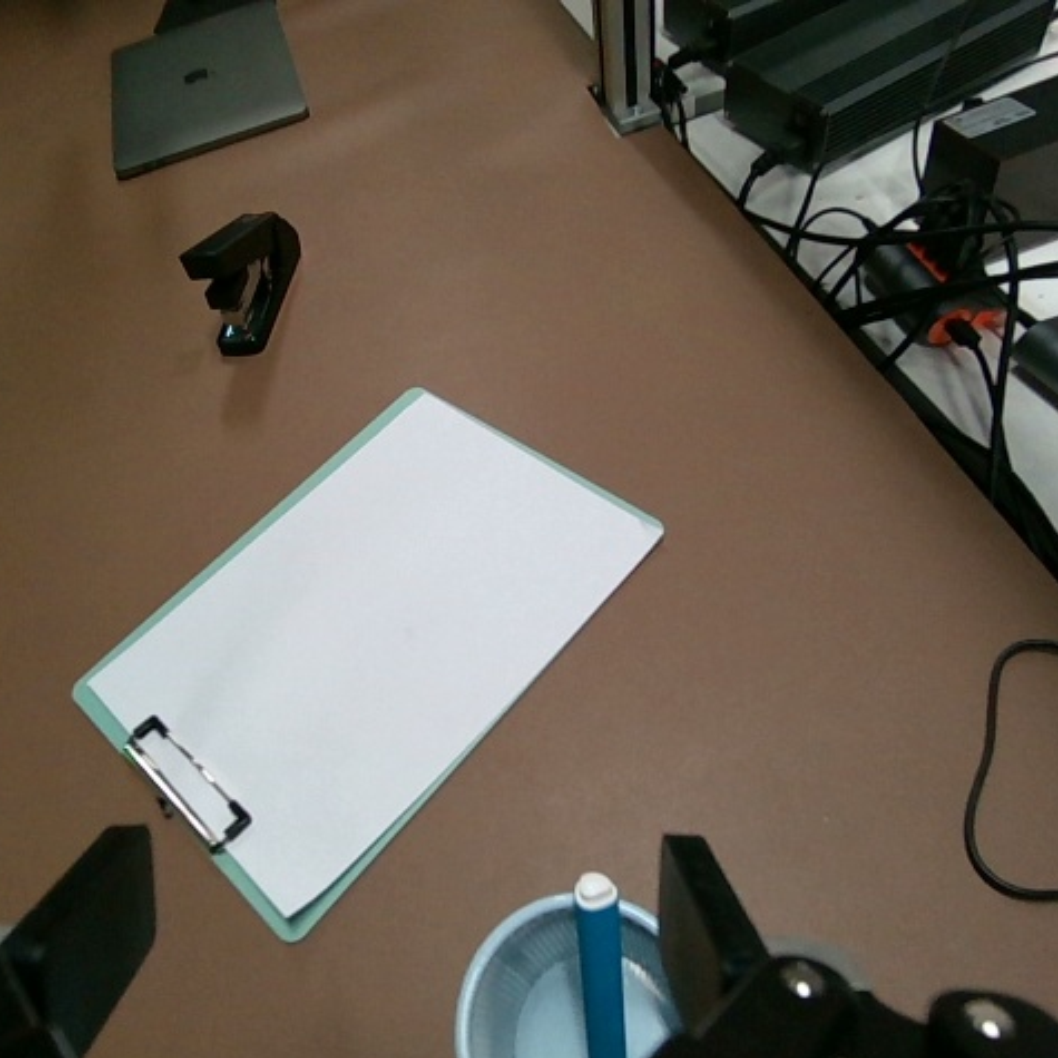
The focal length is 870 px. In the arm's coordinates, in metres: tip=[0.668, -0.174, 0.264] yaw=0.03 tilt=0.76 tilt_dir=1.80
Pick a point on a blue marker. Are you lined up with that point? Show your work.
Blue marker: pixel (598, 972)
Where the gripper would land if lowered vertically: (552, 1018)
Offset right in the picture: about 0.024 m
Offset up in the picture: about 0.005 m
Picture right, in the arm's axes = (cos(yaw), sin(yaw)) = (cos(0.03), sin(0.03)) = (1.000, 0.030)
Picture up, in the arm's axes = (-sin(yaw), cos(yaw)) = (-0.030, 1.000)
Move = offset right * picture right + offset up * picture up = 0.024 * (1.000, 0.030) + 0.005 * (-0.030, 1.000) = (0.024, 0.006) m
Target = tip + move = (0.668, -0.174) + (0.024, 0.006) = (0.692, -0.168) m
Distance to move = sqrt(0.024^2 + 0.006^2) = 0.025 m
Lined up (within 0.02 m)? 0.025 >= 0.02, so no
